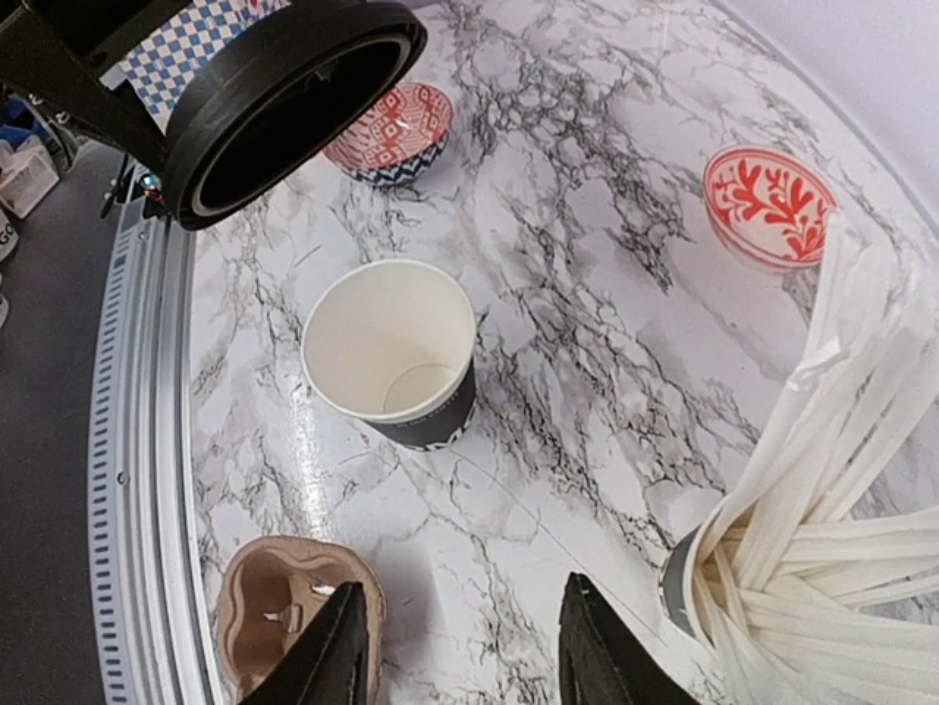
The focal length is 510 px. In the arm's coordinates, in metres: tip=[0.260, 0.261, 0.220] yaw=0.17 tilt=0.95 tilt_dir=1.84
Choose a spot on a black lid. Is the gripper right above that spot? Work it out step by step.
Black lid: pixel (298, 77)
Where the gripper would land: (509, 598)
Error right in the picture: about -0.022 m
Error up in the picture: about 0.088 m
Picture right, in the arm's axes = (cos(yaw), sin(yaw)) = (cos(0.17), sin(0.17)) = (0.986, 0.169)
Picture up, in the arm's axes = (-sin(yaw), cos(yaw)) = (-0.169, 0.986)
Move = error right * picture right + error up * picture up = -0.022 * (0.986, 0.169) + 0.088 * (-0.169, 0.986) = (-0.037, 0.083) m
Goal = tip + move = (0.260, 0.261) + (-0.037, 0.083) = (0.223, 0.344) m
Length of the move = sqrt((-0.037)^2 + 0.083^2) = 0.091 m
Lined up (within 0.02 m)? 0.091 >= 0.02, so no
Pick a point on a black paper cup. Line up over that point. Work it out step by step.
Black paper cup: pixel (389, 334)
Where the gripper would land: (509, 598)
Error right in the picture: about -0.060 m
Error up in the picture: about 0.147 m
Picture right, in the arm's axes = (cos(yaw), sin(yaw)) = (cos(0.17), sin(0.17)) = (0.986, 0.169)
Picture up, in the arm's axes = (-sin(yaw), cos(yaw)) = (-0.169, 0.986)
Move = error right * picture right + error up * picture up = -0.060 * (0.986, 0.169) + 0.147 * (-0.169, 0.986) = (-0.084, 0.135) m
Goal = tip + move = (0.260, 0.261) + (-0.084, 0.135) = (0.176, 0.396) m
Length of the move = sqrt((-0.084)^2 + 0.135^2) = 0.159 m
Lined up already (within 0.02 m)? 0.159 >= 0.02, so no
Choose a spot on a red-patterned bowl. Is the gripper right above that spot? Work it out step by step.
Red-patterned bowl: pixel (396, 140)
Where the gripper would land: (509, 598)
Error right in the picture: about -0.082 m
Error up in the picture: about 0.390 m
Picture right, in the arm's axes = (cos(yaw), sin(yaw)) = (cos(0.17), sin(0.17)) = (0.986, 0.169)
Picture up, in the arm's axes = (-sin(yaw), cos(yaw)) = (-0.169, 0.986)
Move = error right * picture right + error up * picture up = -0.082 * (0.986, 0.169) + 0.390 * (-0.169, 0.986) = (-0.147, 0.371) m
Goal = tip + move = (0.260, 0.261) + (-0.147, 0.371) = (0.113, 0.632) m
Length of the move = sqrt((-0.147)^2 + 0.371^2) = 0.399 m
Lined up (within 0.02 m)? 0.399 >= 0.02, so no
